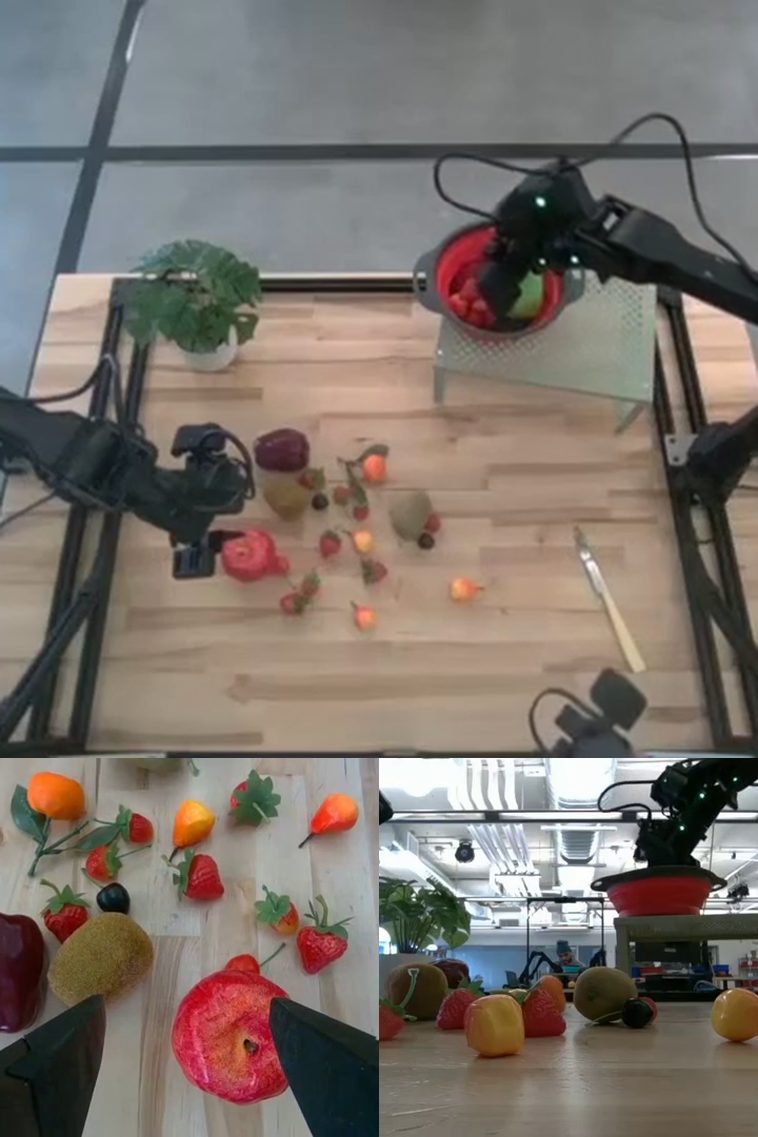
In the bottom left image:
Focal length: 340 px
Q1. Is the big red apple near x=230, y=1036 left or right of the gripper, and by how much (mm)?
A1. My estimate is 29 mm to the right.

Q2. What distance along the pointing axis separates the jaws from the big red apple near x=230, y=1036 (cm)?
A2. Looks like 6.0 cm.

